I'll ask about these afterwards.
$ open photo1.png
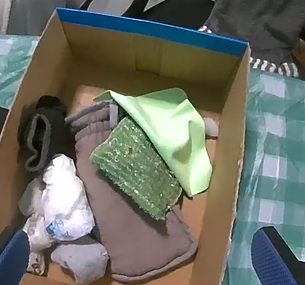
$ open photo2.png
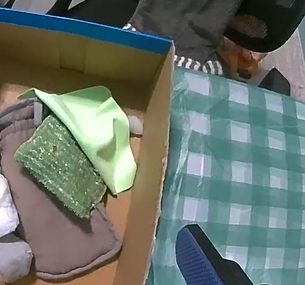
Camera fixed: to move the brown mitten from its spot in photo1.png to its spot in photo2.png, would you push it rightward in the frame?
No.
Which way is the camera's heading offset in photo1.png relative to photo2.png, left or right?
Left.
